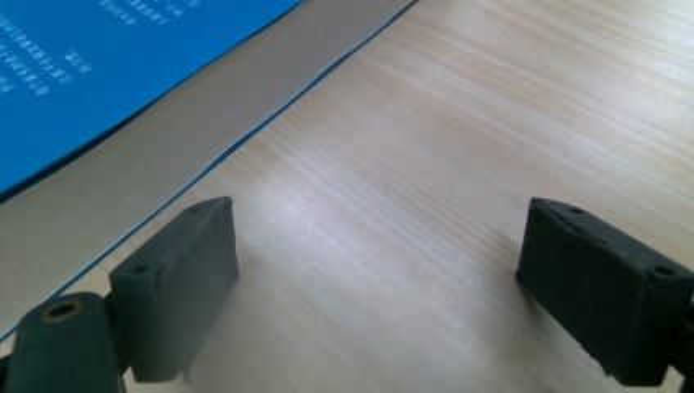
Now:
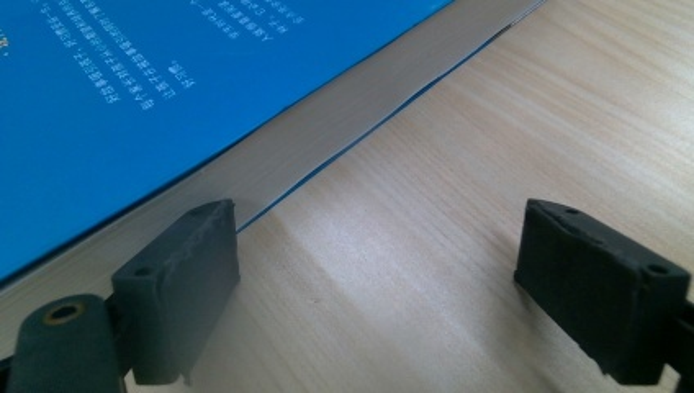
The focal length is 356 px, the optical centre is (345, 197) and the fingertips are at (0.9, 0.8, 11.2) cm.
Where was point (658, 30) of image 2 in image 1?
out of view
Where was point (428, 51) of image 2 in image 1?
[333, 26]
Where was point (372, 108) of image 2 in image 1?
[286, 86]
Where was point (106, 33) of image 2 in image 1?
[2, 29]
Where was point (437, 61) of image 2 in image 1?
[344, 35]
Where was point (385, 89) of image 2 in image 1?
[295, 65]
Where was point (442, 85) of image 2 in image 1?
[356, 60]
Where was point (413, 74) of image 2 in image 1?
[322, 49]
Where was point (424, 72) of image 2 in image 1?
[332, 47]
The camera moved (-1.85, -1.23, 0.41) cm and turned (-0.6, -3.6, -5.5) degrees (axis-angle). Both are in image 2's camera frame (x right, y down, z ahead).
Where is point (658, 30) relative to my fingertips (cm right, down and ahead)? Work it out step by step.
Same point in image 1: out of view, so can't triangulate
Depth ~ 15.6 cm
Right of the camera = (x - centre x) * depth / focal length = (658 - 345) * 15.6 / 356 = 13.7 cm
Down from the camera = (y - centre y) * depth / focal length = (30 - 197) * 15.6 / 356 = -7.3 cm
Offset = (right, down, depth) - fingertips = (13.7, -7.3, 15.6) - (0.9, 0.8, 11.2) = (12.8, -8.1, 4.4) cm
Between the fingers? no
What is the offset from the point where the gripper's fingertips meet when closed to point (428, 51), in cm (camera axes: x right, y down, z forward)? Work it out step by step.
Same point in image 1: (333, 26)
Lens distortion: small
Without the rotation = (333, 26) rotated by (0.6, 3.6, 5.5) degrees = (372, 22)
Parallax in x = 372 - 428 = -56 px
Pixels from centre = 372 - 345 = 27 px
Depth = (focal length * move right - pixels from centre * move ahead) / parallax = (356 * (-1.85) - 27 * 0.41) / (-56) = (-658.6 - 11.07) / (-56) = -669.67 / (-56) = 12.0 cm
Right of the camera = (x - centre x) * depth / focal length = (428 - 345) * 12.0 / 356 = 2.8 cm
Down from the camera = (y - centre y) * depth / focal length = (51 - 197) * 12.0 / 356 = -4.9 cm
Offset = (right, down, depth) - fingertips = (2.8, -4.9, 12.0) - (0.9, 0.8, 11.2) = (1.9, -5.7, 0.8) cm
Between the fingers? no
